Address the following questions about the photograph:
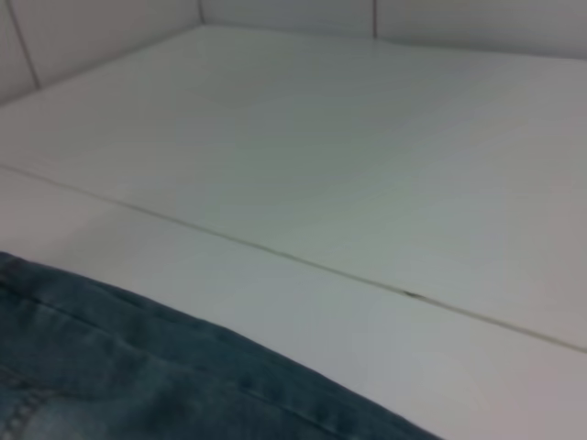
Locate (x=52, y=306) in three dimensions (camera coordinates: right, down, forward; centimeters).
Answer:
(-17.3, 6.0, 39.5)

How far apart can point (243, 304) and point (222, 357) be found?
2.62 inches

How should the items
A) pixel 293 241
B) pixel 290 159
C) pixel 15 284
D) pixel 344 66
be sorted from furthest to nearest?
pixel 344 66
pixel 290 159
pixel 293 241
pixel 15 284

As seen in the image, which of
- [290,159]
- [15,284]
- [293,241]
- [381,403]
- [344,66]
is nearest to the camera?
[381,403]

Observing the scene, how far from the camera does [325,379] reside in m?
0.341

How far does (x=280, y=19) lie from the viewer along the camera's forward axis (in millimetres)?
1044

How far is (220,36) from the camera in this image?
1.077 meters

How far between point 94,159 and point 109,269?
23.6cm

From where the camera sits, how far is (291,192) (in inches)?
21.80

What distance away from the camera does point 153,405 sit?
0.321m

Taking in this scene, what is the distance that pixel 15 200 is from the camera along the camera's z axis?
589 millimetres

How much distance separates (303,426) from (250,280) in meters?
0.151

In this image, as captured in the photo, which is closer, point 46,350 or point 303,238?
point 46,350

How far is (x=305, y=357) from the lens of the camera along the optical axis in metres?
0.366

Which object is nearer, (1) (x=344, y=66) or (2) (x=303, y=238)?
(2) (x=303, y=238)

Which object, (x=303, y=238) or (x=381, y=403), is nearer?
(x=381, y=403)

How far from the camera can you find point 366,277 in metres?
0.431

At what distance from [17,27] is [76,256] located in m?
0.521

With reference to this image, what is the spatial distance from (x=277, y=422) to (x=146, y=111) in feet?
1.878

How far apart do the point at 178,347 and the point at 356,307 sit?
12.8 cm

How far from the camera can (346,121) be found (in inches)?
27.28

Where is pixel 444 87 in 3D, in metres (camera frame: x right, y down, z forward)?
(0.198, -0.183, 0.761)

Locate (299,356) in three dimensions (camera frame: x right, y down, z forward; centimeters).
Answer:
(0.0, 8.9, 36.7)
